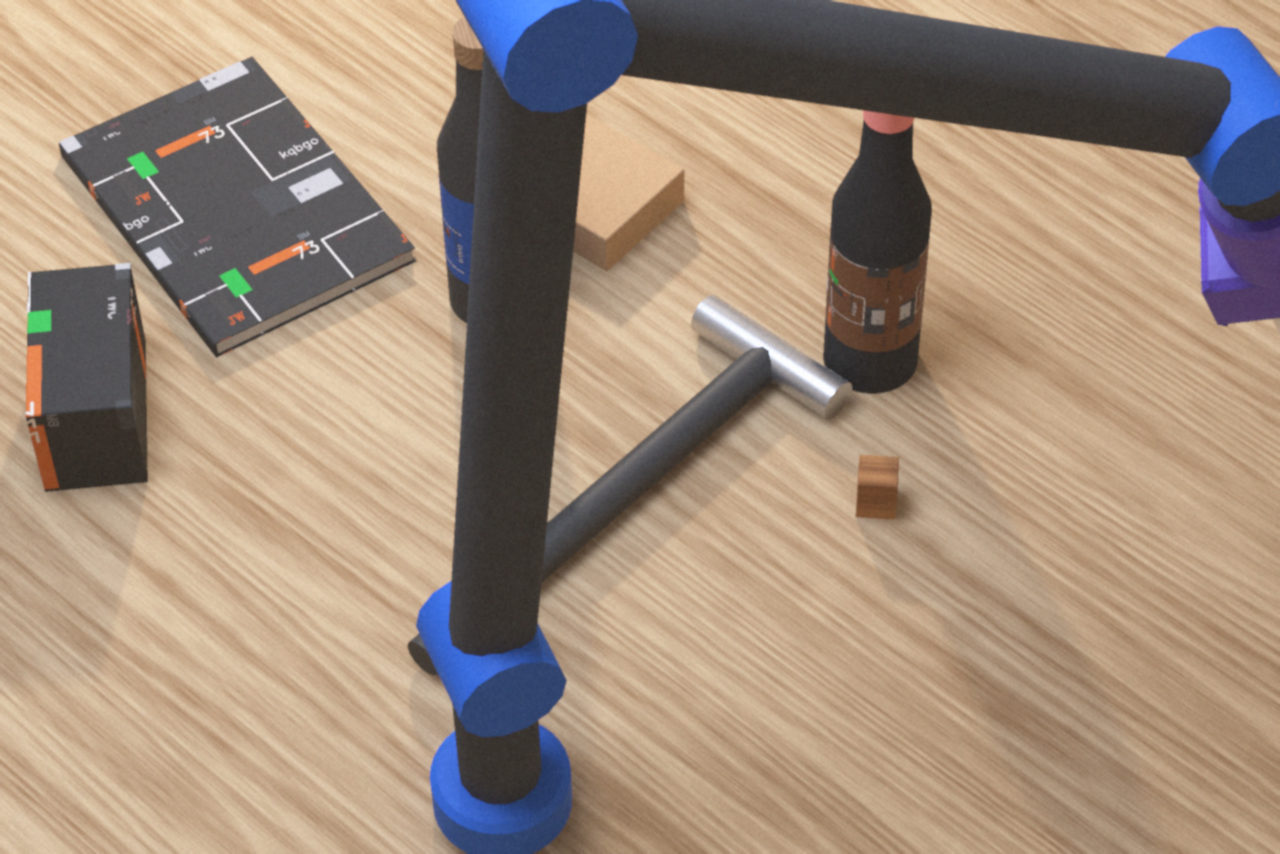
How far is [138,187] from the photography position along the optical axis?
78.92 inches

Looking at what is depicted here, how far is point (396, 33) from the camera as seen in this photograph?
2116 millimetres

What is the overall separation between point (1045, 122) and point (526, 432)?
28.2cm

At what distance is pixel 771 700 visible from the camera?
5.762 feet

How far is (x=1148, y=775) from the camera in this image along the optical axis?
5.648 ft

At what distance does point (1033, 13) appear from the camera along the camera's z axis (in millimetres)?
2124

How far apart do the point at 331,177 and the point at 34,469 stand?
29.0 centimetres

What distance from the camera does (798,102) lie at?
81.46 inches

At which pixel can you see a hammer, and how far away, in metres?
[688,428], 1.856 metres

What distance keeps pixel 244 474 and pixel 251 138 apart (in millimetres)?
278

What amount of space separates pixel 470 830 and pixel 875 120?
0.46 m

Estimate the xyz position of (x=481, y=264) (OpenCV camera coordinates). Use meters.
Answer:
(-0.071, -0.073, 1.366)

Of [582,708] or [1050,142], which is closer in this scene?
[582,708]

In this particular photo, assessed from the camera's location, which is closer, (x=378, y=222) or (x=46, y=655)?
(x=46, y=655)

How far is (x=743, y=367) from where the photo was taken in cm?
188.4

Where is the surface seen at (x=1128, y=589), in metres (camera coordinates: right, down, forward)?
(0.290, 0.096, 1.805)

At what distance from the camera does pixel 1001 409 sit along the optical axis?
1.89 m

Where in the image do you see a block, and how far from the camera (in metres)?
[877, 487], 1.816 metres

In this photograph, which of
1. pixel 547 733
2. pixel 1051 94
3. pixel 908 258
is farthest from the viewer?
pixel 908 258
